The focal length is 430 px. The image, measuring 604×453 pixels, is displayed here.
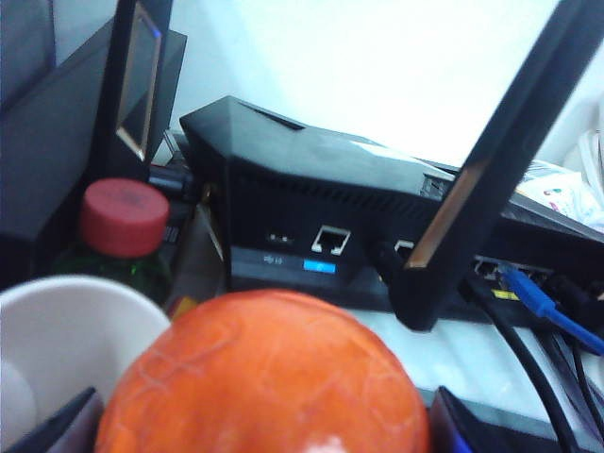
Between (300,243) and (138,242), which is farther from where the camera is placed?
(300,243)

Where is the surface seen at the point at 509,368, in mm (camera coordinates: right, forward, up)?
(90, 193, -64)

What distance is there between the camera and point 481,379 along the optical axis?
183 millimetres

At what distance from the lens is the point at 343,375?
82 millimetres

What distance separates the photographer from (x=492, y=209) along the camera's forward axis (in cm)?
15.4

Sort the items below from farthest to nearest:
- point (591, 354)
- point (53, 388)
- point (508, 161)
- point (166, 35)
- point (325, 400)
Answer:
point (591, 354), point (166, 35), point (508, 161), point (53, 388), point (325, 400)

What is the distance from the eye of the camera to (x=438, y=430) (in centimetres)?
8.8

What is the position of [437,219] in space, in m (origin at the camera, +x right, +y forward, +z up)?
(0.051, 0.169, 0.002)

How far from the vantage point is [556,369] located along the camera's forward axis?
226mm

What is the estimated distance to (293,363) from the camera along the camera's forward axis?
0.262ft

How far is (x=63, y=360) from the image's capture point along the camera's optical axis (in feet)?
0.41

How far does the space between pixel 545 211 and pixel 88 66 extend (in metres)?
0.32

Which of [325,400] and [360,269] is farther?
[360,269]

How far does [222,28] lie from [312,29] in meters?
0.08

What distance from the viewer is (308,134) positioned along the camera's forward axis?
28.9 cm

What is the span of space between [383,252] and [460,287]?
0.04 metres

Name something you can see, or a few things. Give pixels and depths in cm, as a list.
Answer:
- orange [264, 377]: 7.7 cm
- white paper cup [57, 331]: 12.2 cm
- red-capped green bottle [123, 222]: 14.6 cm
- black router [321, 207]: 18.4 cm

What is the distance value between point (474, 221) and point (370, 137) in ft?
1.07
